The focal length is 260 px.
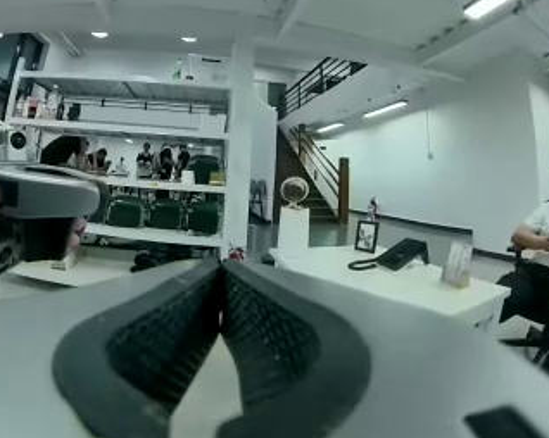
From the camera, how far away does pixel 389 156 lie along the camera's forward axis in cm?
545.8

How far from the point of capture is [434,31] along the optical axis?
2425 mm

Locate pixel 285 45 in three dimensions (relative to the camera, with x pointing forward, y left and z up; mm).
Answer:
(2496, -188, 1908)

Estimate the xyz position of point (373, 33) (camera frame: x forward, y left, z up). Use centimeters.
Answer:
(259.2, -131.8, 213.8)

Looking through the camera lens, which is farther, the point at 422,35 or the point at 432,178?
the point at 432,178

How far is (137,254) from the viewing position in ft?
7.936

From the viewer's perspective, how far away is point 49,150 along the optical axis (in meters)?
2.787

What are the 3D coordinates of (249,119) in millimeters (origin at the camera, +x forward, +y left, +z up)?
(2395, 230, 952)

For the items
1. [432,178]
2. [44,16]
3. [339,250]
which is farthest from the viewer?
[432,178]

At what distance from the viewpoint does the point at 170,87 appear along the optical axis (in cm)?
183.4

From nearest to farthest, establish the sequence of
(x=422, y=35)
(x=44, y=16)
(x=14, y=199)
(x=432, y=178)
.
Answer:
(x=14, y=199)
(x=44, y=16)
(x=422, y=35)
(x=432, y=178)

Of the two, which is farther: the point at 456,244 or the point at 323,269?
the point at 323,269

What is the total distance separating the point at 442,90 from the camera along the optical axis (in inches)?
154.60

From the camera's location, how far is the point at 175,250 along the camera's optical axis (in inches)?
96.00

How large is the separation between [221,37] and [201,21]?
286 mm

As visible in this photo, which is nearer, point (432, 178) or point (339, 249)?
point (339, 249)

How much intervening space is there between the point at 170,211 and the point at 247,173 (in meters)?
0.821

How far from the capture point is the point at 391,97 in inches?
189.63

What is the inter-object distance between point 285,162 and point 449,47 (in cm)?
370.7

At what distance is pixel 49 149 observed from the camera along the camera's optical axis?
9.123 ft

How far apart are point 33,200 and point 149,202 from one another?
6.958 ft

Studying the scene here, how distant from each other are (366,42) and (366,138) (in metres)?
3.449

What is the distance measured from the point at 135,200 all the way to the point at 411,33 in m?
3.561
